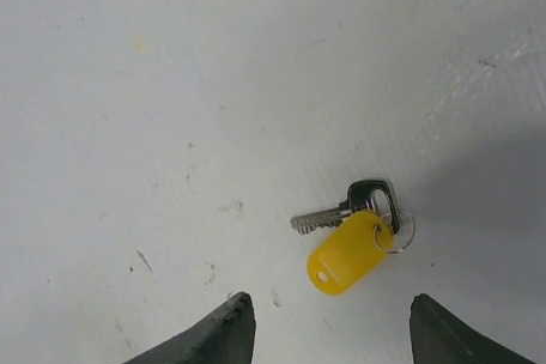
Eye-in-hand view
The z-distance from the camera to the yellow-tagged key at (347, 256) is 19.6 cm.
